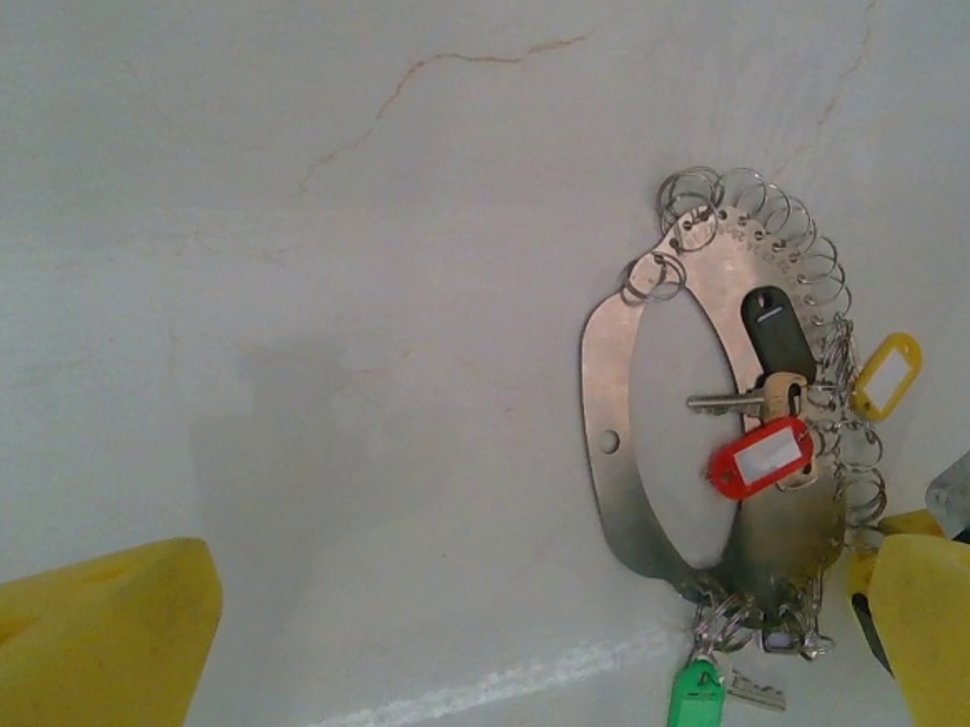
Along the image's vertical axis, the green tag at (x=696, y=702) is displaced from the yellow tag at (x=892, y=368) in this direction: down.
If the robot picked up the green tag at (x=696, y=702), it would carry it to the yellow tag at (x=892, y=368) by moving it to the right in the frame.
Horizontal side of the fingertips where the red tag at (x=774, y=451) appears: right
Toward the red tag at (x=774, y=451), the green tag at (x=696, y=702) must move in the image in this vertical direction: up.
